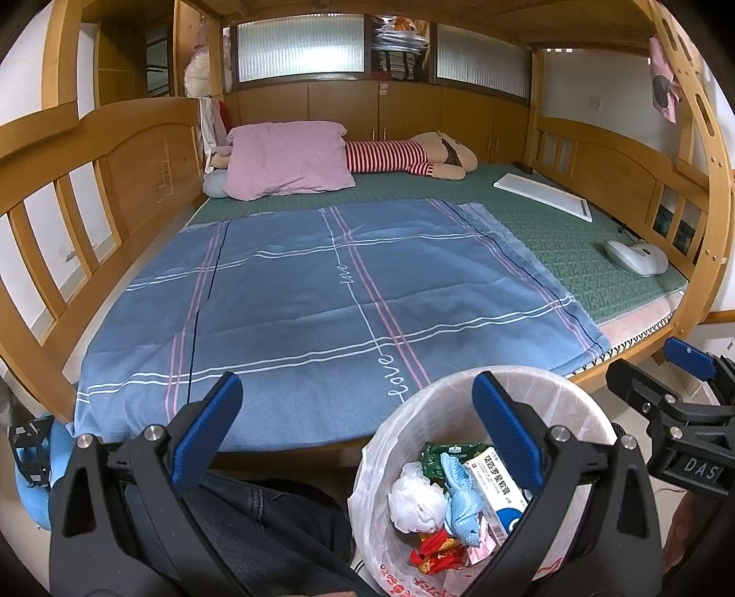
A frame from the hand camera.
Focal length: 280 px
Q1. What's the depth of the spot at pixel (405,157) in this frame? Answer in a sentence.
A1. In camera coordinates, the spot at pixel (405,157) has a depth of 116.4 centimetres.

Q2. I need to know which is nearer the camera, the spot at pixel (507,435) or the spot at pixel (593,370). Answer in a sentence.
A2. Of the spot at pixel (507,435) and the spot at pixel (593,370), the one in front from the camera's view is the spot at pixel (507,435).

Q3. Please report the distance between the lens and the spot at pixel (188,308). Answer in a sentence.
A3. Looking through the camera, the spot at pixel (188,308) is about 47.2 centimetres away.

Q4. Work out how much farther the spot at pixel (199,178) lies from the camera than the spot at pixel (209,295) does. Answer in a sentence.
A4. The depth gap between the spot at pixel (209,295) and the farther spot at pixel (199,178) is 47.4 centimetres.

